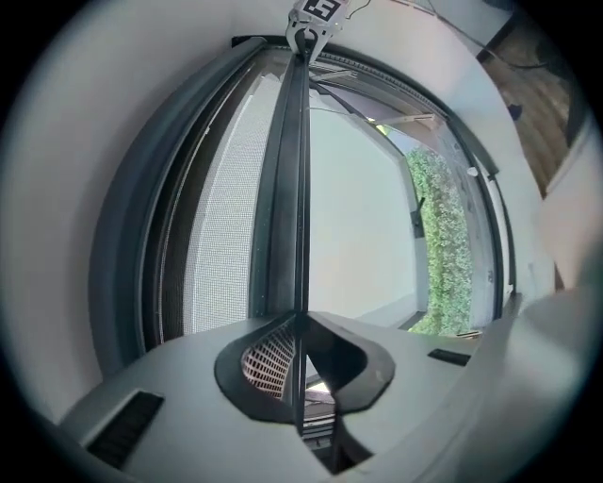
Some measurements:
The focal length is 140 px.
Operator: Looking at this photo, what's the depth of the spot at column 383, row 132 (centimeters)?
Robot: About 50.4 centimeters
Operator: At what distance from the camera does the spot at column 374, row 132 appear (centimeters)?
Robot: About 49.1 centimeters
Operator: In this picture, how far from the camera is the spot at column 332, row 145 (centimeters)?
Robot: About 36.1 centimeters
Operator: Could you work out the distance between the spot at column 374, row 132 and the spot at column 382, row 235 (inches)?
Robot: About 18.3 inches
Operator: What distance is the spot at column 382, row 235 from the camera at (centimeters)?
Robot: About 40.2 centimeters
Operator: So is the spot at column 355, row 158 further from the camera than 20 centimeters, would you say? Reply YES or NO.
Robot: YES
